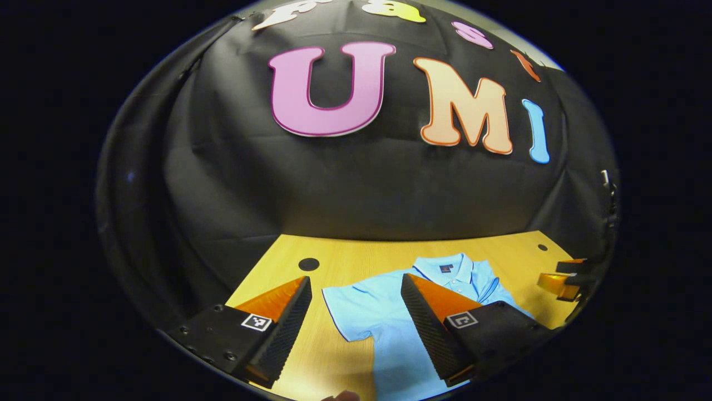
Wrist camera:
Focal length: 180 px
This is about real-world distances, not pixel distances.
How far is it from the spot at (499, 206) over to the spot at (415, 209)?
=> 312 millimetres
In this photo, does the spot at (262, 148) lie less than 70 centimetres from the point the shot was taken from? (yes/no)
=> Yes
